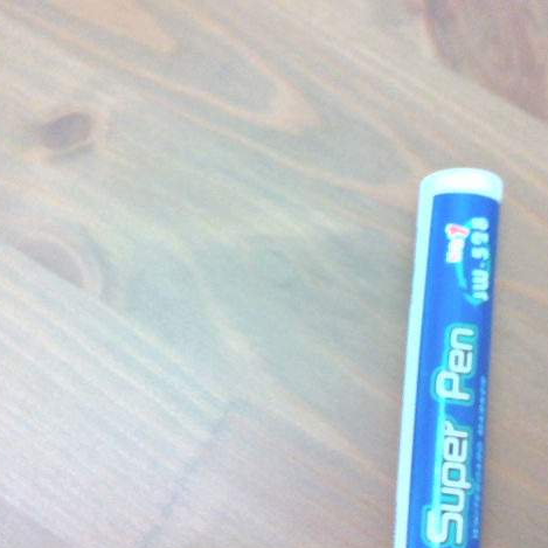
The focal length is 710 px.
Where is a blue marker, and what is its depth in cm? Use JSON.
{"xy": [446, 380], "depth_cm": 13.9}
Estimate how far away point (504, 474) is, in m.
0.15
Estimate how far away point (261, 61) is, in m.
0.17
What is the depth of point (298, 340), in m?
0.16
